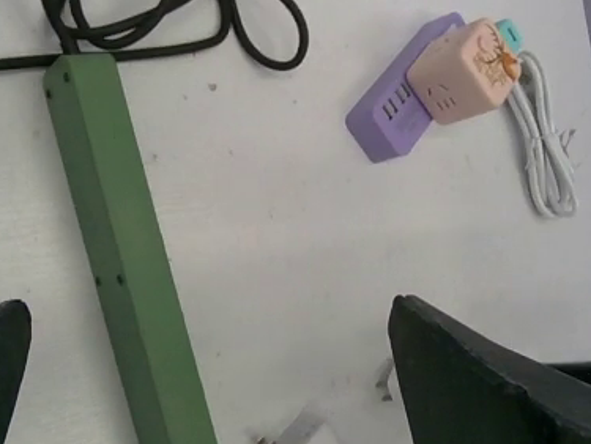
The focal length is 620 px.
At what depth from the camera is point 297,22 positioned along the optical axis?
1.400 ft

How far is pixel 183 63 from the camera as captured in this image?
0.409 m

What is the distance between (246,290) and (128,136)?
14.3 centimetres

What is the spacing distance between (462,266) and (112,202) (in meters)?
0.349

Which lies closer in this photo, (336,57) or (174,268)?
(174,268)

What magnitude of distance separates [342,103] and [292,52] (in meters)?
0.059

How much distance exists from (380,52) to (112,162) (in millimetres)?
290

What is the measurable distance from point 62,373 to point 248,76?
237 mm

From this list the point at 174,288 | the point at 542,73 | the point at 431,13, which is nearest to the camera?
the point at 174,288

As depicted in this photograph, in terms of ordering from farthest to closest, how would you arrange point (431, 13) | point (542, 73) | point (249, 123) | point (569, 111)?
point (569, 111)
point (542, 73)
point (431, 13)
point (249, 123)

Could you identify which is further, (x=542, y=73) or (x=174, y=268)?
(x=542, y=73)

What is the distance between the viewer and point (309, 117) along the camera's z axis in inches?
18.58

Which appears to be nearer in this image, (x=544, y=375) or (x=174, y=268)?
(x=544, y=375)

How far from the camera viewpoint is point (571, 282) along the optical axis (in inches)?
26.29

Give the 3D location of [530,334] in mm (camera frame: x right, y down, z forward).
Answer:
(226, 108, 615)

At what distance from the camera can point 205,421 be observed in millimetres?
342

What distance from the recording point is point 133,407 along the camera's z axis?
35.6 cm

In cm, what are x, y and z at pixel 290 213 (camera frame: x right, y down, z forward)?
(-0.4, -0.7, 45.2)

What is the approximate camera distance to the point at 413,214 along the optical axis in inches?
20.91

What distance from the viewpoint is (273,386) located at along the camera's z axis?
0.428 meters

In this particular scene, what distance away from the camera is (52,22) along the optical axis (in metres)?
0.332

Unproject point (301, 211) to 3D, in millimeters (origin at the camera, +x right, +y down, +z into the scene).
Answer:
(4, -8, 458)

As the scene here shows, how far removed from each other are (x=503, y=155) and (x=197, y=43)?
0.346m
